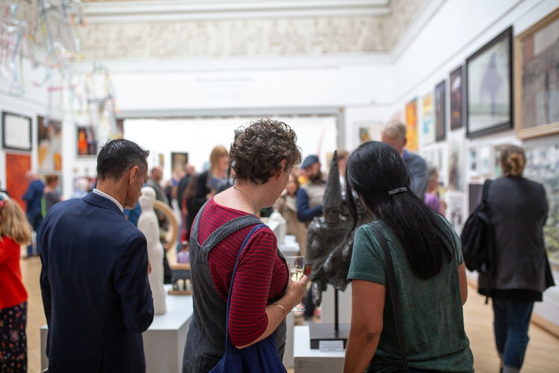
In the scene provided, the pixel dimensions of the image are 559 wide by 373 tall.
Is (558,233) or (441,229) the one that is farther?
(558,233)

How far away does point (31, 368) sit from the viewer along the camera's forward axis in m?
3.81

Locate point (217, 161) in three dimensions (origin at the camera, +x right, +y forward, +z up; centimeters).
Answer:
(-73, 524, 29)

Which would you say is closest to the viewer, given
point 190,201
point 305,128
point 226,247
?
point 226,247

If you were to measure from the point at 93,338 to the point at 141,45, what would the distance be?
13.7 m

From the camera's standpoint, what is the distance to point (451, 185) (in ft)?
26.3

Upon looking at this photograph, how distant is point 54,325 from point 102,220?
521 mm

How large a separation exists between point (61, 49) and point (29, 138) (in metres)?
5.48

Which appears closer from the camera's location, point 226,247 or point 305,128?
point 226,247

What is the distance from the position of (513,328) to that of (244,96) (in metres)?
11.3

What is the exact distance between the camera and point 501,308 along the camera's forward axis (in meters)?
3.57

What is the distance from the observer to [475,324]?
512cm

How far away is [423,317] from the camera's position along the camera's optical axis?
159 cm

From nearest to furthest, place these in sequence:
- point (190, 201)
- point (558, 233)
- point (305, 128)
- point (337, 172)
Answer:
point (337, 172), point (558, 233), point (190, 201), point (305, 128)

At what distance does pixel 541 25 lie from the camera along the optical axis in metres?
4.93

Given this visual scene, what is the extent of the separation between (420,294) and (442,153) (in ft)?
24.6

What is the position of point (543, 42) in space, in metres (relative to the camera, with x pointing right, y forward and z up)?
(2.90, 4.90, 1.58)

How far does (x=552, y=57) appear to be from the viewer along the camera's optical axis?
469 centimetres

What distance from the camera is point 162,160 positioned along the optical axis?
13.2 metres

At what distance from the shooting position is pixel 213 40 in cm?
1391

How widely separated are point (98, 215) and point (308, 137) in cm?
1180

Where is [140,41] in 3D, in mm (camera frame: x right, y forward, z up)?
(-4404, 14102, 4585)

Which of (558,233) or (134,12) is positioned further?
(134,12)
